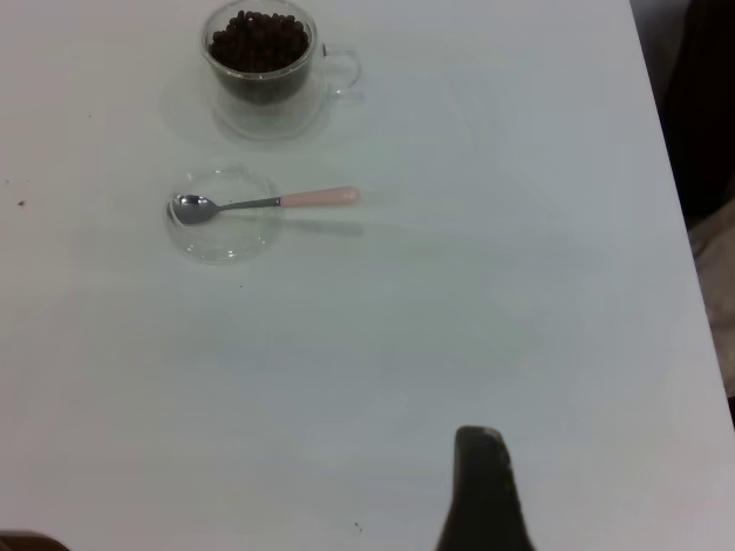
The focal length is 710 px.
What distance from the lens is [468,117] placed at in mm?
608

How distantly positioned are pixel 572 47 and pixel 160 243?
1.326ft

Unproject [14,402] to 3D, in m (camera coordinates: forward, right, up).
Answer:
(0.470, -0.232, -0.084)

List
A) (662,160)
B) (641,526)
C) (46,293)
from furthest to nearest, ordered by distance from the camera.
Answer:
(662,160) > (46,293) > (641,526)

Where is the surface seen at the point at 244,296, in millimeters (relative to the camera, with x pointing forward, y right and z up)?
(516, -89, -15)

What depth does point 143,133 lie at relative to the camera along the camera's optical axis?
585mm

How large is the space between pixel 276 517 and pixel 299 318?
0.14 m

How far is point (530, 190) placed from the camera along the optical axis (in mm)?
573

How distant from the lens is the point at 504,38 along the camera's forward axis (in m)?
0.66

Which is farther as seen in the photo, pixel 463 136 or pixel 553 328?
pixel 463 136

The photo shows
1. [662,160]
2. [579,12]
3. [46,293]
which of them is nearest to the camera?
[46,293]

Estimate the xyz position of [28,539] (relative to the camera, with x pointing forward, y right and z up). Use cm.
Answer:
(42.9, -20.4, -15.9)

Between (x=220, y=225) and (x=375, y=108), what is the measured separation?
0.17 meters

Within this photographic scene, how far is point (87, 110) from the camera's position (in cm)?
59.5

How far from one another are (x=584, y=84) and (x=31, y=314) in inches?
19.10

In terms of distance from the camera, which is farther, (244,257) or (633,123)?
(633,123)

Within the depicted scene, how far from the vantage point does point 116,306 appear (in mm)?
507

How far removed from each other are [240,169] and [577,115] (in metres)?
0.29

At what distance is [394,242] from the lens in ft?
1.79

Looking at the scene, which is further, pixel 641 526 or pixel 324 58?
pixel 324 58

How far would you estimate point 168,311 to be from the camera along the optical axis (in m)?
0.51

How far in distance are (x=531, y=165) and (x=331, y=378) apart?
0.805ft

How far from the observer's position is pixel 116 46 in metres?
0.63
